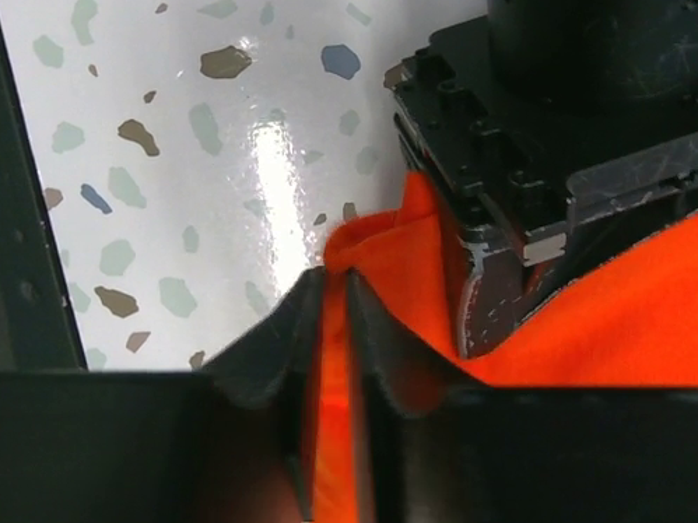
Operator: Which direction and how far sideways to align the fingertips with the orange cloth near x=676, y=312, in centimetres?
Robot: 12 right
